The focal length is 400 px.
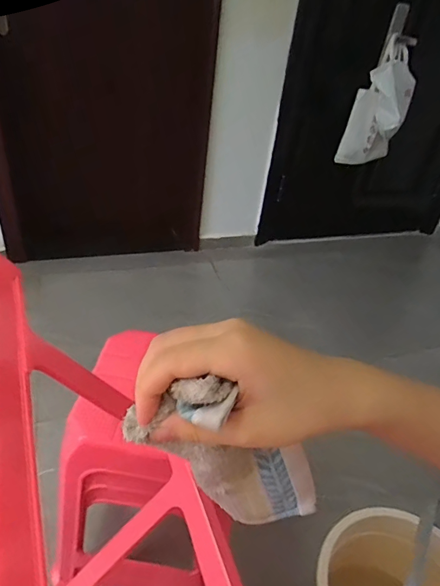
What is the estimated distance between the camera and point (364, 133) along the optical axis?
1712mm

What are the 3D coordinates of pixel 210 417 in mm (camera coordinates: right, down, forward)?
(-5, 61, 199)

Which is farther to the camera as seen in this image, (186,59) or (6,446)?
(186,59)

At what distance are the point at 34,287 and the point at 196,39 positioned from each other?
1182 mm

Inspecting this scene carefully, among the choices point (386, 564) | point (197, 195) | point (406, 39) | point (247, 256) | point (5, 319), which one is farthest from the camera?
point (247, 256)

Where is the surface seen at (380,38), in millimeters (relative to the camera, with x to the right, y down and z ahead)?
(596, -949, 1501)

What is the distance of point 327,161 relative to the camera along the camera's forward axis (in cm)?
188.8

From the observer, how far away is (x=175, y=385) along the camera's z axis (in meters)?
0.212

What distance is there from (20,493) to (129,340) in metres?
0.501

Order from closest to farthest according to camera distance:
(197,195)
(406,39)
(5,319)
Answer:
(5,319) < (406,39) < (197,195)

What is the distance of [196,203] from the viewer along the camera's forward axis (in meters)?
1.896

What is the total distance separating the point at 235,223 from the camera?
207.2 cm

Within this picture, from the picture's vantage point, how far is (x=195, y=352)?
207mm

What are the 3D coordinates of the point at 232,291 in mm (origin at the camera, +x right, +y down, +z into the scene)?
(66, -7, 2184)

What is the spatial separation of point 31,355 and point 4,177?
145.9 cm

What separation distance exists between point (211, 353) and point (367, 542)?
2.847ft

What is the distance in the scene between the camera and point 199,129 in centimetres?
169.0

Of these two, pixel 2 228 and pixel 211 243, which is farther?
pixel 211 243

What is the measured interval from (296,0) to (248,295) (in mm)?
1293

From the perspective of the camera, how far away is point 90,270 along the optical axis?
69.74 inches

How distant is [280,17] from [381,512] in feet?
5.171

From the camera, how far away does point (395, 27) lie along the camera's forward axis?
58.04 inches

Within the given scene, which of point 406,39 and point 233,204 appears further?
point 233,204
